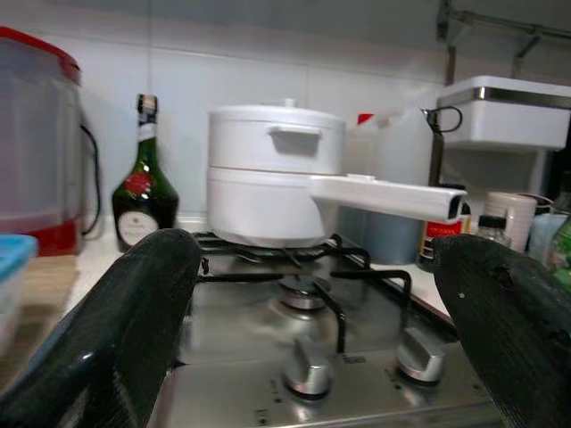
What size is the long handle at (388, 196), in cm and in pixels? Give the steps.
Physical span ≈ 16.9 cm
Opposite edges: (310, 184), (459, 207)
Apparent span = √((459 − 310)² + (207 − 184)²) = 151 px
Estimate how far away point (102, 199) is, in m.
0.60
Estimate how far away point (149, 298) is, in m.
0.07
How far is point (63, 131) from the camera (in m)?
0.47
